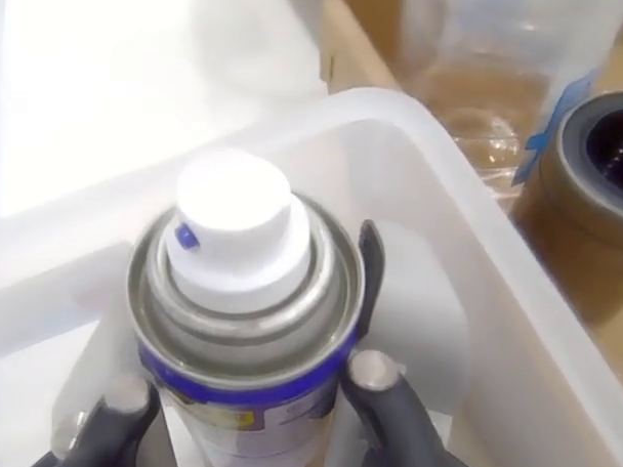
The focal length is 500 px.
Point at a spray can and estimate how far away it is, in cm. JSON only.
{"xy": [244, 284], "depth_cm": 7.6}
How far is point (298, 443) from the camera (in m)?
0.112
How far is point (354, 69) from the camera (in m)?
0.183
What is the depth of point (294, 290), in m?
0.082
